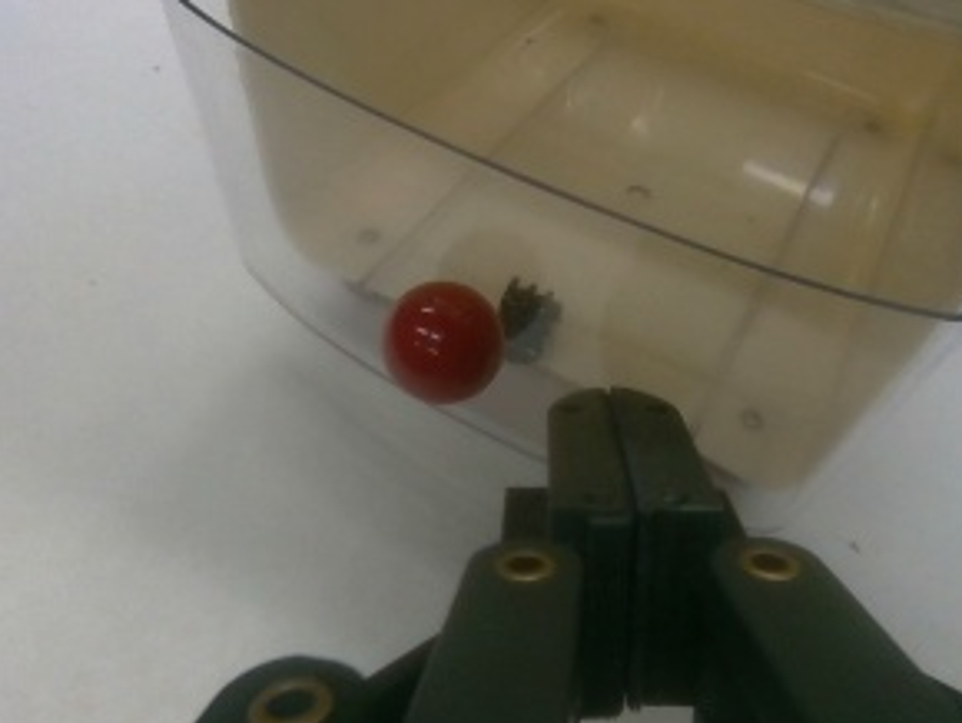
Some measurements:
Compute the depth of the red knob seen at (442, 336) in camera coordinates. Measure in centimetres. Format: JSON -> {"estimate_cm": 8}
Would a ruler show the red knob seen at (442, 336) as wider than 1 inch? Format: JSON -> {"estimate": false}
